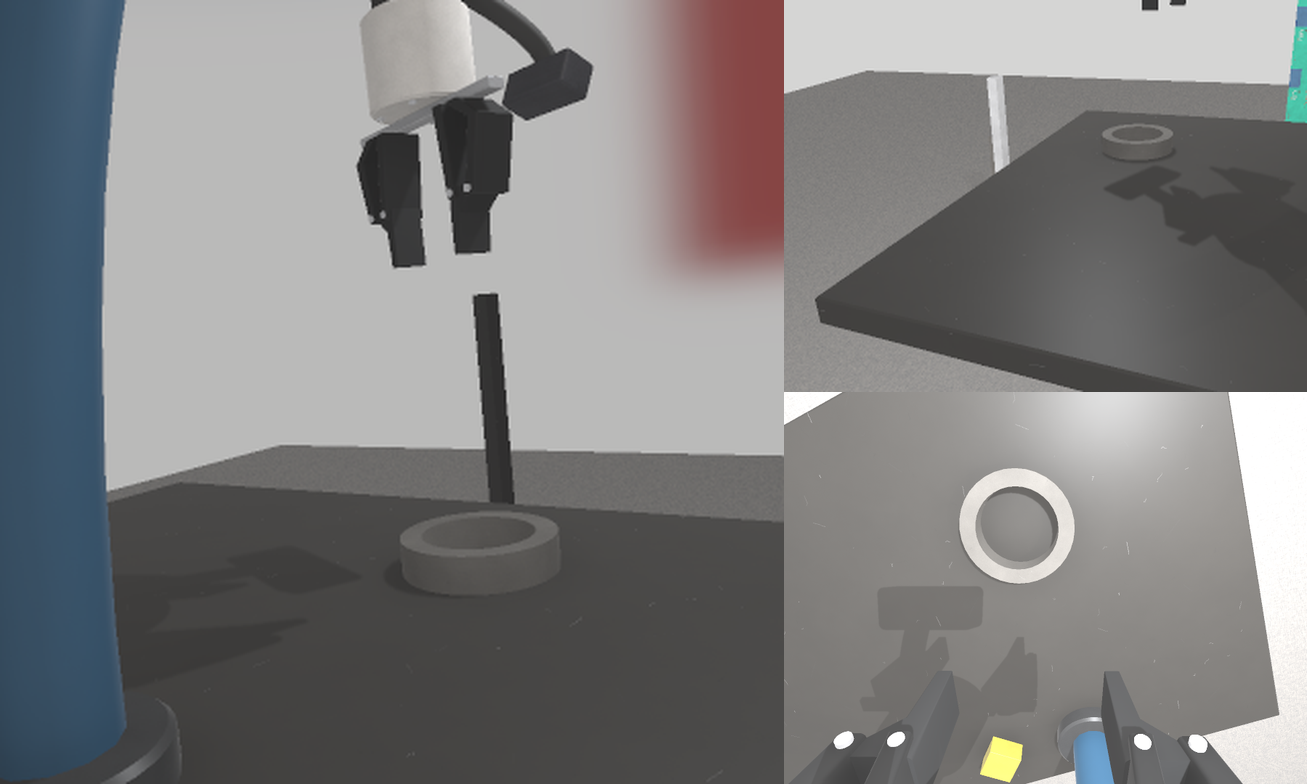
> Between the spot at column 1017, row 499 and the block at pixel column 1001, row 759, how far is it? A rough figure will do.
13in
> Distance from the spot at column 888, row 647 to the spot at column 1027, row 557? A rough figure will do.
Somewhere around 8in.
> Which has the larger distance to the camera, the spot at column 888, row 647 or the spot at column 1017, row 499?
That's the spot at column 888, row 647.
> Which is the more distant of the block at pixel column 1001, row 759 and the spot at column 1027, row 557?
The block at pixel column 1001, row 759.
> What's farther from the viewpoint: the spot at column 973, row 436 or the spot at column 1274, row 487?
The spot at column 1274, row 487 is the more distant one.
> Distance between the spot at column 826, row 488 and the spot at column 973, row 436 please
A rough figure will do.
They're about 6in apart.
